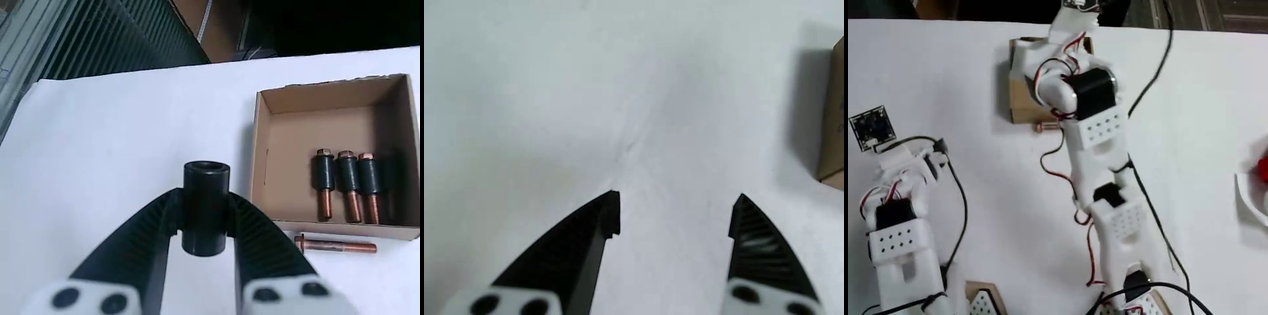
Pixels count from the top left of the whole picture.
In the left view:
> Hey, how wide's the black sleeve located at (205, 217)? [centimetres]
around 1.9 centimetres
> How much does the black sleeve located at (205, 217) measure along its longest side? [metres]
around 0.042 metres
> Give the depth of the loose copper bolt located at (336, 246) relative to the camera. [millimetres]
around 288 millimetres
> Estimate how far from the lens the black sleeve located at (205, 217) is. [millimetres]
around 129 millimetres
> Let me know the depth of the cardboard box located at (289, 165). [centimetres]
around 34.1 centimetres
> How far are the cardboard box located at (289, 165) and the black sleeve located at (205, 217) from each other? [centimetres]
around 23.2 centimetres
